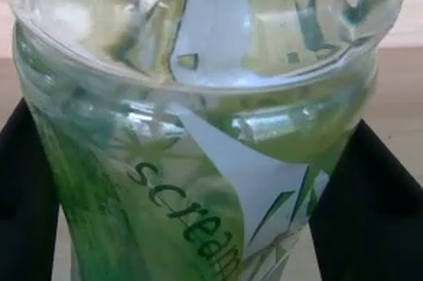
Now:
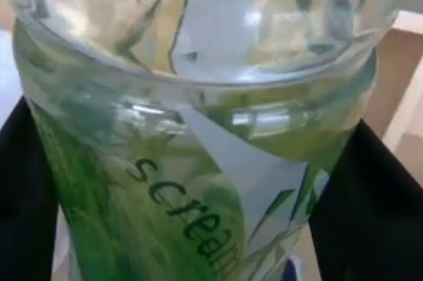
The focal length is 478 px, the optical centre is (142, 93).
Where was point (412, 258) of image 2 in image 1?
on the gripper
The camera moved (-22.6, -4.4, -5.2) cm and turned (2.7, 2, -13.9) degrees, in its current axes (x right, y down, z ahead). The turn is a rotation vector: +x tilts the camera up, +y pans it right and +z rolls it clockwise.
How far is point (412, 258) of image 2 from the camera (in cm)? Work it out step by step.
Same point in image 1: it moves with the camera, so can't triangulate
Estimated depth ≈ 7.3 cm
